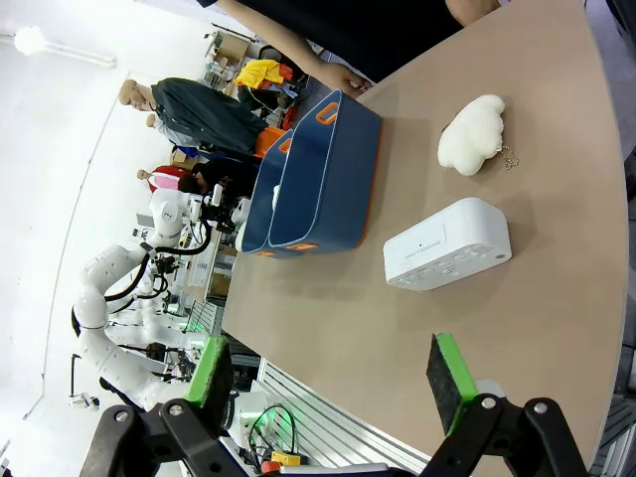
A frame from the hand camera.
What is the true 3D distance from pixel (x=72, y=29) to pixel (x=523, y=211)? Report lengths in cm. around 598.2cm
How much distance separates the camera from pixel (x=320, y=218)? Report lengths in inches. around 21.4in
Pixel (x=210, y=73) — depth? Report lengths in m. around 4.810m
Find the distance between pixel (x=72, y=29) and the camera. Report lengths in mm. around 3688mm
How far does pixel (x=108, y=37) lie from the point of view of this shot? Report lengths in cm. around 405.2cm
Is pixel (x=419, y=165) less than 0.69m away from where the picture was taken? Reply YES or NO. YES
